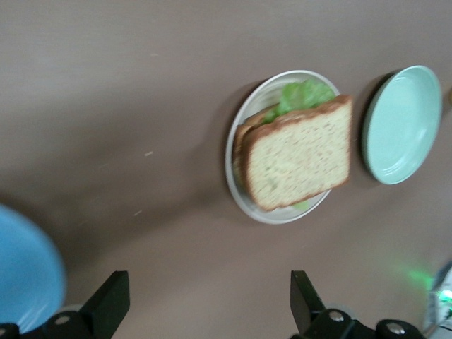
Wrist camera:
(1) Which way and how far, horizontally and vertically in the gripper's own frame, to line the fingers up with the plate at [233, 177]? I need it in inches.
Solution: Right by 0.6 inches and up by 1.6 inches
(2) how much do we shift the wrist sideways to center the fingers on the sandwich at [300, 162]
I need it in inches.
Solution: Right by 3.9 inches
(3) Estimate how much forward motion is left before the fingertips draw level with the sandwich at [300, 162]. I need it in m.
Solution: 0.183 meters
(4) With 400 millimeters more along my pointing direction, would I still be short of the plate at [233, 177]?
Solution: Nope
